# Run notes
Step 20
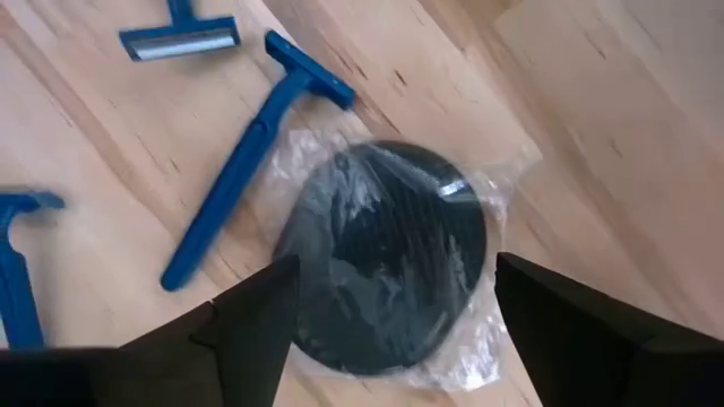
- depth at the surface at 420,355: 14.7 cm.
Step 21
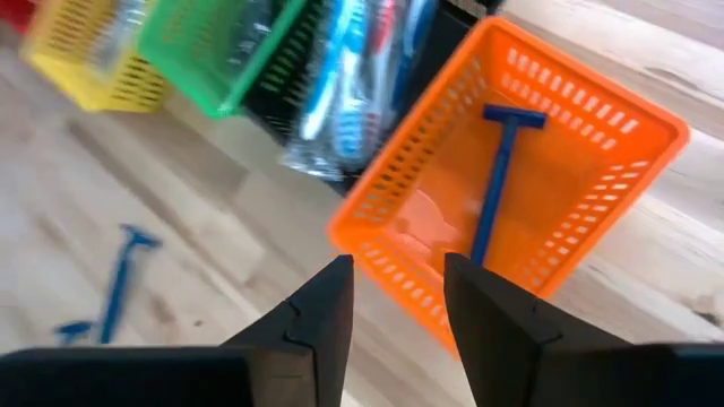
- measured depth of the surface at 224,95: 26.7 cm.
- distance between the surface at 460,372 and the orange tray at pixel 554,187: 13.6 cm.
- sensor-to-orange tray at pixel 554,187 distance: 22.7 cm.
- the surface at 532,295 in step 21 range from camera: 7.7 cm.
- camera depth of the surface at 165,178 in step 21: 33.4 cm.
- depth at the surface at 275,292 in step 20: 8.3 cm.
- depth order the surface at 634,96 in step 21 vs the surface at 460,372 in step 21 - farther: The surface at 460,372 in step 21.
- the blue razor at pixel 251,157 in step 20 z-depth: 14.5 cm.
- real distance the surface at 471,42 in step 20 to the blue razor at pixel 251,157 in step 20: 9.5 cm.
